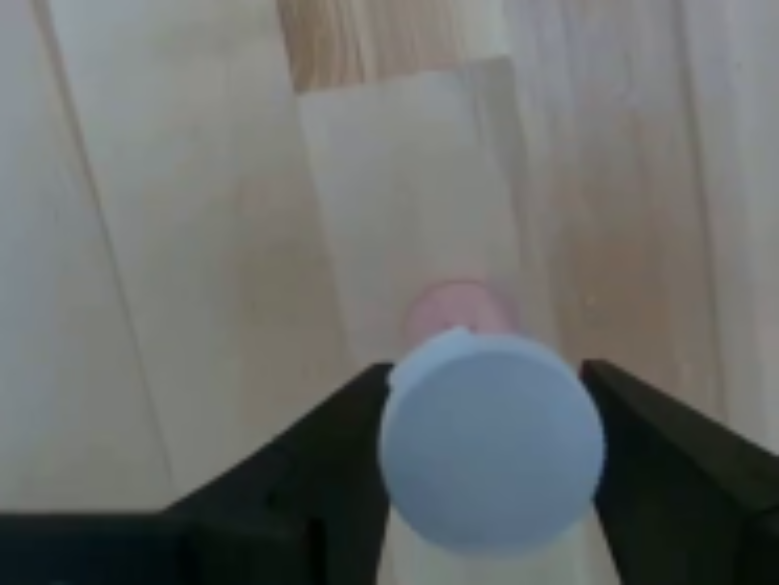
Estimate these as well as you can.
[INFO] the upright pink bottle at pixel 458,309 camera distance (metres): 0.13
